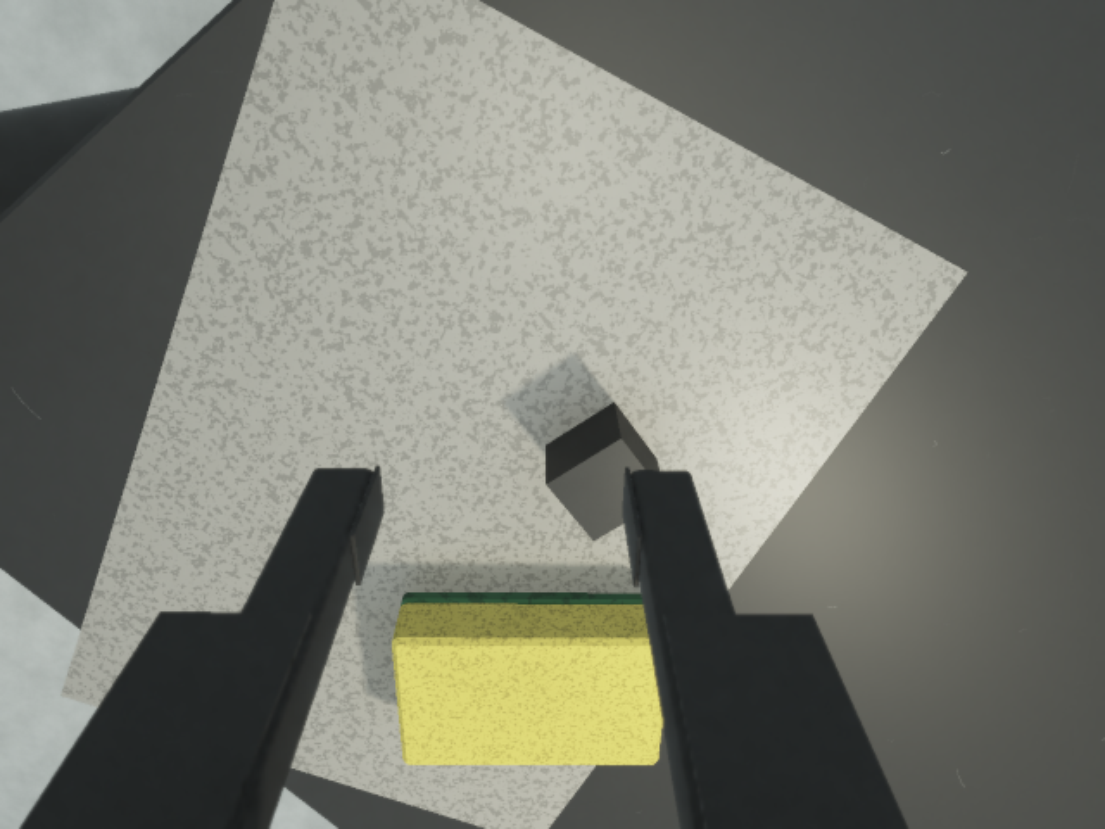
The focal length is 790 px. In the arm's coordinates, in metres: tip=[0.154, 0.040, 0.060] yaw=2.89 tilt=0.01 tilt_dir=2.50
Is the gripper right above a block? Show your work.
Block: pixel (596, 468)
Spot straight below the gripper: (517, 308)
Offset right in the picture ≈ 0.026 m
Offset up in the picture ≈ -0.046 m
Picture right, in the arm's axes = (cos(yaw), sin(yaw)) = (cos(2.89), sin(2.89)) = (-0.969, 0.249)
Picture up, in the arm's axes = (-sin(yaw), cos(yaw)) = (-0.249, -0.969)
Move = offset right * picture right + offset up * picture up = 0.026 * (-0.969, 0.249) + (-0.046) * (-0.249, -0.969) = (-0.014, 0.051) m
Goal = tip + move = (0.154, 0.040) + (-0.014, 0.051) = (0.140, 0.091) m
Length of the move = sqrt((-0.014)^2 + 0.051^2) = 0.053 m
Lined up (within 0.02 m)? 0.053 >= 0.02, so no
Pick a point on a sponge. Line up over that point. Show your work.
Sponge: pixel (525, 679)
Spot straight below the gripper: (517, 308)
Offset right in the picture ≈ 0.004 m
Offset up in the picture ≈ -0.138 m
Picture right, in the arm's axes = (cos(yaw), sin(yaw)) = (cos(2.89), sin(2.89)) = (-0.969, 0.249)
Picture up, in the arm's axes = (-sin(yaw), cos(yaw)) = (-0.249, -0.969)
Move = offset right * picture right + offset up * picture up = 0.004 * (-0.969, 0.249) + (-0.138) * (-0.249, -0.969) = (0.030, 0.135) m
Goal = tip + move = (0.154, 0.040) + (0.030, 0.135) = (0.184, 0.175) m
Length of the move = sqrt(0.030^2 + 0.135^2) = 0.138 m
Lined up before moving (within 0.02 m)? 0.138 >= 0.02, so no
